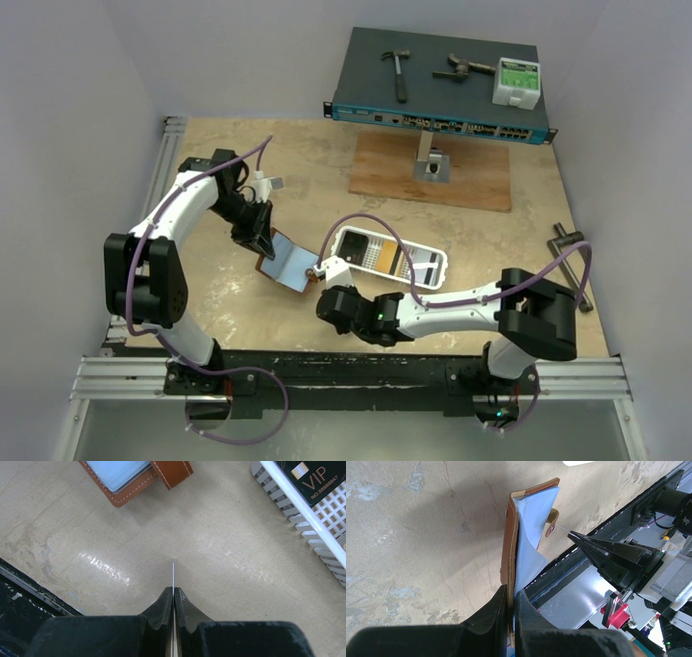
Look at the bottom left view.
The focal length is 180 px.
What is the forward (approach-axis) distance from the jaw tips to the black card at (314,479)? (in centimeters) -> 5 centimeters
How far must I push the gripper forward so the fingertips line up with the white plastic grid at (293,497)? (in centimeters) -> 4 centimeters
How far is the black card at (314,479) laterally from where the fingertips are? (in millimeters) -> 107 millimeters to the right
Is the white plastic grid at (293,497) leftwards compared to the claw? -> nope
